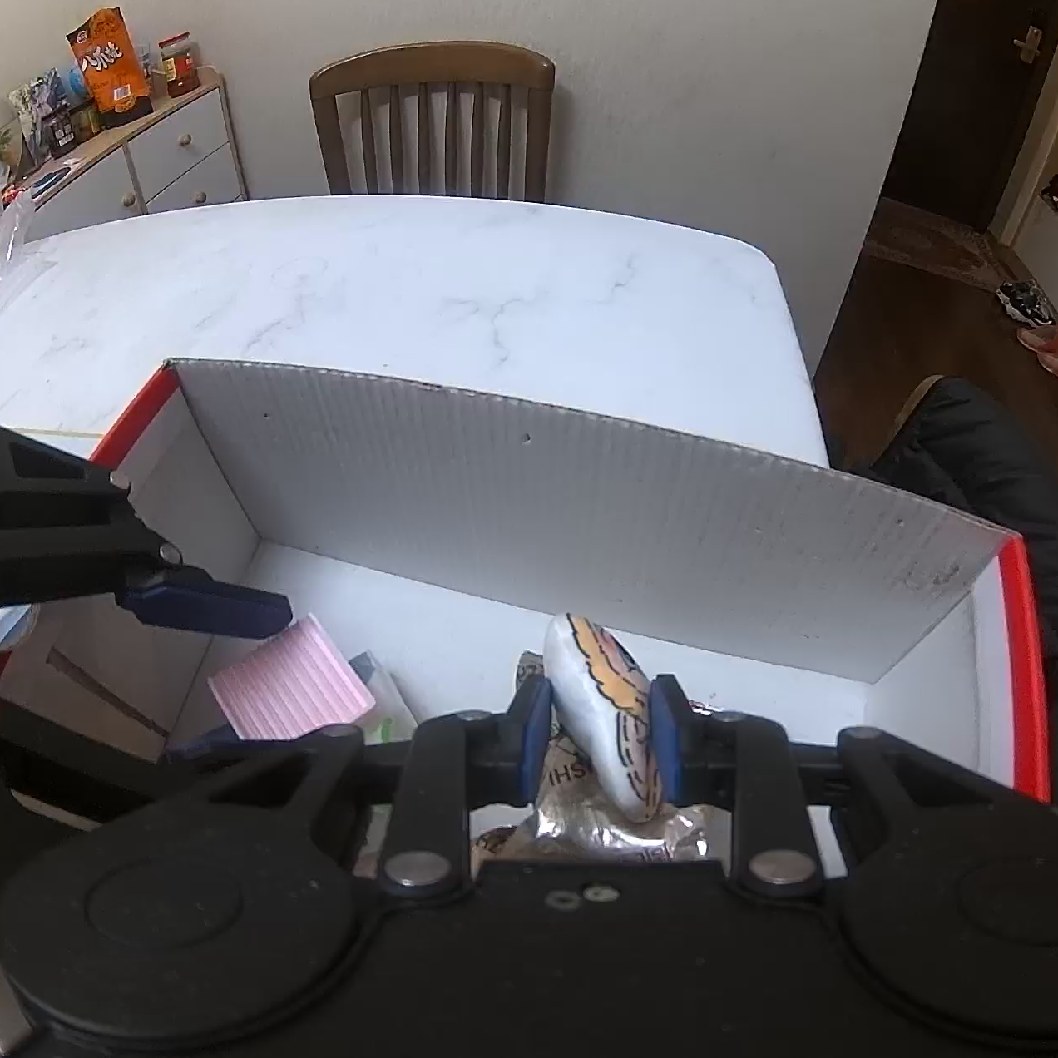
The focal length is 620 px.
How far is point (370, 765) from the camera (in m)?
0.088
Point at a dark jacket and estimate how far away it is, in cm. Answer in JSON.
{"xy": [1025, 493], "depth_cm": 26.7}
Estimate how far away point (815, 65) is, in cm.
74.6
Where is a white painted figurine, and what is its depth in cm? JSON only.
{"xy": [605, 709], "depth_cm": 13.7}
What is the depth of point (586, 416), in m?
0.159
